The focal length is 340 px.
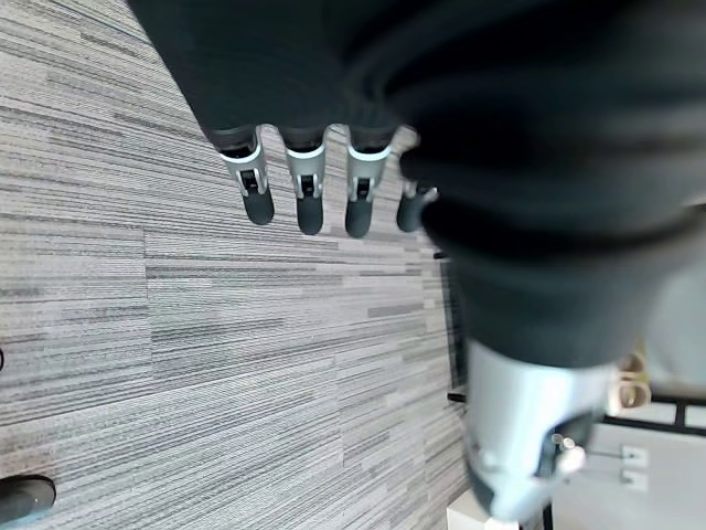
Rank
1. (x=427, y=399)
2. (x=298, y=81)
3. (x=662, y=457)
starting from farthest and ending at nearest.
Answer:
(x=662, y=457) > (x=427, y=399) > (x=298, y=81)

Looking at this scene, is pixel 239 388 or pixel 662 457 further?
pixel 662 457

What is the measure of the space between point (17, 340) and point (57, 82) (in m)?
0.398

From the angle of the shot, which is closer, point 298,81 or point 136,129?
point 298,81

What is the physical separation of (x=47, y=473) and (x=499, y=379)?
2.273 ft

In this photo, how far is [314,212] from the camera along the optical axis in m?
0.171

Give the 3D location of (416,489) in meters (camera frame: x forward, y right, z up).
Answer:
(1.114, 0.186, -0.659)

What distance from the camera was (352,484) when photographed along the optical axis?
915 mm

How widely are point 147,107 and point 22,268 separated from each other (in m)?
0.340

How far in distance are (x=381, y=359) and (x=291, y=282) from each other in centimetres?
38.8

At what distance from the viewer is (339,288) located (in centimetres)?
93.5

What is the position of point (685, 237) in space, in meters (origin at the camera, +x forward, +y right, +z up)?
(0.045, 0.044, 0.007)

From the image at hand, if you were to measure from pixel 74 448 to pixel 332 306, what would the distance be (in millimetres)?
569

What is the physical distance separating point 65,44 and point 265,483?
87.4 cm

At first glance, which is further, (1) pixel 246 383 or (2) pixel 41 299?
(1) pixel 246 383

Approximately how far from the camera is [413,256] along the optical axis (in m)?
1.195

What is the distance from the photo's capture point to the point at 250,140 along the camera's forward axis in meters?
0.107

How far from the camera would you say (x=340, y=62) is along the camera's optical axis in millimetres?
64

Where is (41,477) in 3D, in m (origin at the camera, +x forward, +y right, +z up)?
(0.483, -0.458, -0.274)

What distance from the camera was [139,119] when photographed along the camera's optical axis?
606 mm

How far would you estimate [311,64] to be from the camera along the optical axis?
6.7 centimetres

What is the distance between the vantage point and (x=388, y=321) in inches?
42.31

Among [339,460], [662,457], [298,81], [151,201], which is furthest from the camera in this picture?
[662,457]
